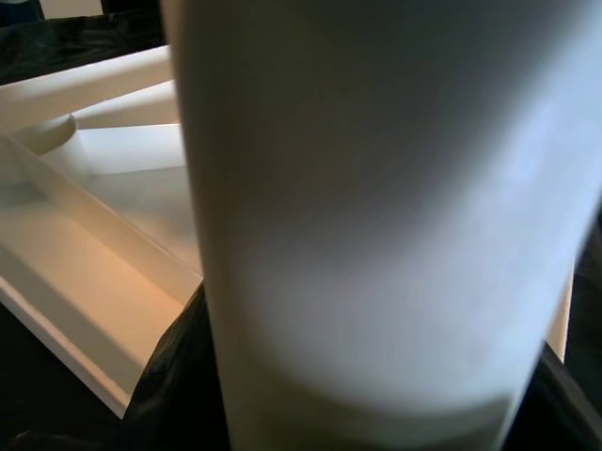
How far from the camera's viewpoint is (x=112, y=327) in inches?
5.57

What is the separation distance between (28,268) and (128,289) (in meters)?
0.043

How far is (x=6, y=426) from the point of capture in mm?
113

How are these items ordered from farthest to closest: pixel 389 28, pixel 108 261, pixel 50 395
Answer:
pixel 108 261, pixel 50 395, pixel 389 28

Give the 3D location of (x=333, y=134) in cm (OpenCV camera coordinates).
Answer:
(0.4, -1.0, 4.5)

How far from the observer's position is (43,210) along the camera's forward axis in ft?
0.606

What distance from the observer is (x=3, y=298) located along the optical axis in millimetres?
140

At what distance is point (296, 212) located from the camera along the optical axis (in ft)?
0.162

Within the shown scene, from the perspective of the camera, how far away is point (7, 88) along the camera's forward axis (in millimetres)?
202

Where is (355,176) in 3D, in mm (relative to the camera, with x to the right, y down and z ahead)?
(6, -5, 46)

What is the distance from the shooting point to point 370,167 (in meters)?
0.046

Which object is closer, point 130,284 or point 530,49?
point 530,49

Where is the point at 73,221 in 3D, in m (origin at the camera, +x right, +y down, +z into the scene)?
(-0.109, 0.001, 0.181)

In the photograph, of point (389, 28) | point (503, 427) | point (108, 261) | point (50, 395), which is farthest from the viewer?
point (108, 261)

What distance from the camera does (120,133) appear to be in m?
0.219

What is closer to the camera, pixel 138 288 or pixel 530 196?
pixel 530 196

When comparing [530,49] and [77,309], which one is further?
[77,309]

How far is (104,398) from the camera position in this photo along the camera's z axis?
12.2 centimetres

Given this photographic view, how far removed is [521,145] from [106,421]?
0.136 m

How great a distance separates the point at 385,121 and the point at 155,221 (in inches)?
6.82

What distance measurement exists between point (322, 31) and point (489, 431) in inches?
2.55

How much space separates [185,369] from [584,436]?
0.196 feet
